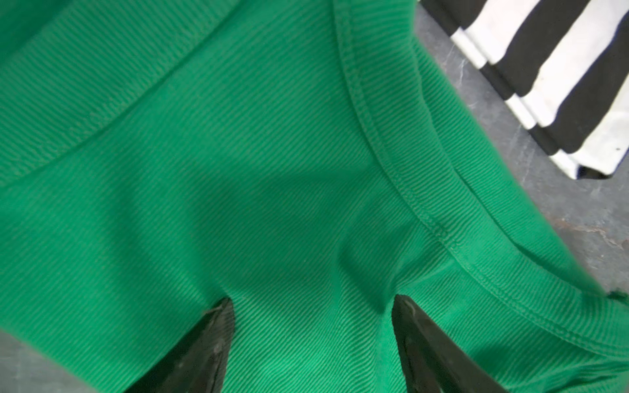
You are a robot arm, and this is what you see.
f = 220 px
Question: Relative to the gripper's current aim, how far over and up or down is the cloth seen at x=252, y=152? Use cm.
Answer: 2.4 cm to the left and 6.3 cm up

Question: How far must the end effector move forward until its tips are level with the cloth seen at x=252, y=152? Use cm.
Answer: about 1.9 cm

